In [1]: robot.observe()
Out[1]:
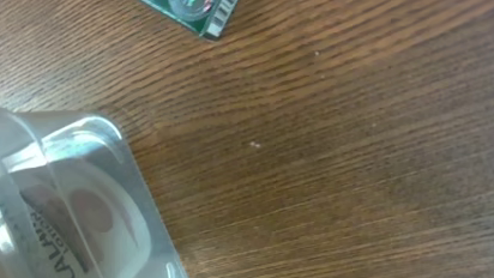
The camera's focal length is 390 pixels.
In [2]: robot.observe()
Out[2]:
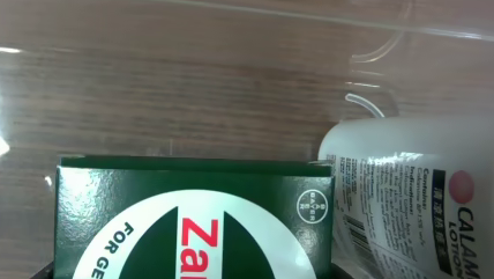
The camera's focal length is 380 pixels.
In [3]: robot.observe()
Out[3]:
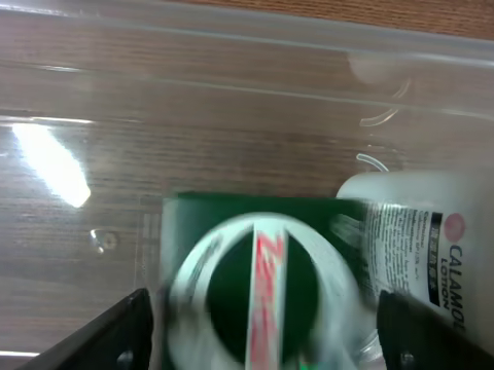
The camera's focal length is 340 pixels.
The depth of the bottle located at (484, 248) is 66 mm.
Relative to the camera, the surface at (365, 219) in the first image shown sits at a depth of 169 mm.
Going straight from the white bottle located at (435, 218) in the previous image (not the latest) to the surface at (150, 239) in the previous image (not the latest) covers 63 mm.
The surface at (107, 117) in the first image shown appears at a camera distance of 179 mm.
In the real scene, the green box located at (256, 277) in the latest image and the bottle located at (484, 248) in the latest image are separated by 62 mm, point to point.
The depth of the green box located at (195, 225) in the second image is 77 mm.
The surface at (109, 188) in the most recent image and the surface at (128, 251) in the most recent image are 31 mm apart.
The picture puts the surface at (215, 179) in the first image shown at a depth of 176 mm.
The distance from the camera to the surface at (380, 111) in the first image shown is 163 mm.
